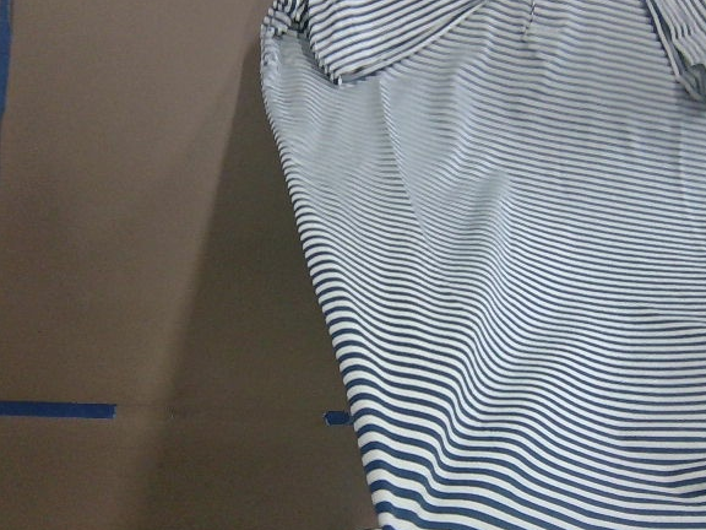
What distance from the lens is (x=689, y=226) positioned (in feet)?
1.464

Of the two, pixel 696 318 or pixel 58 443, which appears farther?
pixel 696 318

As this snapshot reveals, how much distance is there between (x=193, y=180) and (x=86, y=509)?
0.227 metres

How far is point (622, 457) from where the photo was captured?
28.8 cm

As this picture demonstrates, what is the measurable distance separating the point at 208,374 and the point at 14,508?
0.473ft

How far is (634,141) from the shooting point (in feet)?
1.525

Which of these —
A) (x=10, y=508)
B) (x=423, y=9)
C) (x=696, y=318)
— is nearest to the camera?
(x=10, y=508)

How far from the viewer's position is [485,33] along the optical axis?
45.7 centimetres

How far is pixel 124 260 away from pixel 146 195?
4.7cm

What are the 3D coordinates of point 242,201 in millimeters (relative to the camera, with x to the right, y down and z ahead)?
(-78, -45, 404)

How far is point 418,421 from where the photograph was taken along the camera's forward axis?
22.5cm

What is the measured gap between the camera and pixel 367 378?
0.715 feet

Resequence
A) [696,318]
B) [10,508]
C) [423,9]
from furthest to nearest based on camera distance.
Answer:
[423,9]
[696,318]
[10,508]

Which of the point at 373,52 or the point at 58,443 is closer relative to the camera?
the point at 58,443

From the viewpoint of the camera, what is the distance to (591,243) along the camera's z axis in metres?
0.412

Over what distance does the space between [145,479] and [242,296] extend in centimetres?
13.5

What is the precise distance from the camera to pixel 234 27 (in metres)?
0.416

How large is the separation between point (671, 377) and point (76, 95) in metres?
0.423

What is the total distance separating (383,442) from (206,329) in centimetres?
21.4

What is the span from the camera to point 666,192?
0.455m

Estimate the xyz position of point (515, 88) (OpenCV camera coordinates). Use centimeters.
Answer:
(12.8, -13.8, 45.1)

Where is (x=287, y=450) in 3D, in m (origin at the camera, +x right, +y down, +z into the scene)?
(-0.045, 0.128, 0.391)

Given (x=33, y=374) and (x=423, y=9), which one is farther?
(x=423, y=9)
